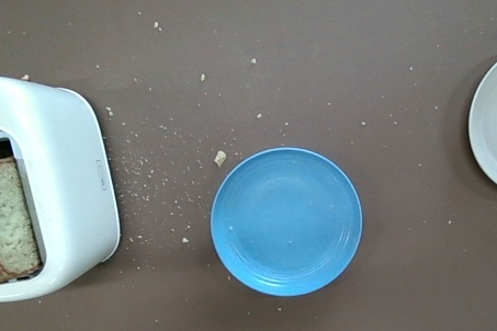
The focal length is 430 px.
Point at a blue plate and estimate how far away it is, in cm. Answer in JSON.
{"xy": [286, 207], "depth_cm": 57.2}
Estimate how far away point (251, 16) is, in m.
0.536
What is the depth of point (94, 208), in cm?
48.3
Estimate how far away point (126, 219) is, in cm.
57.7
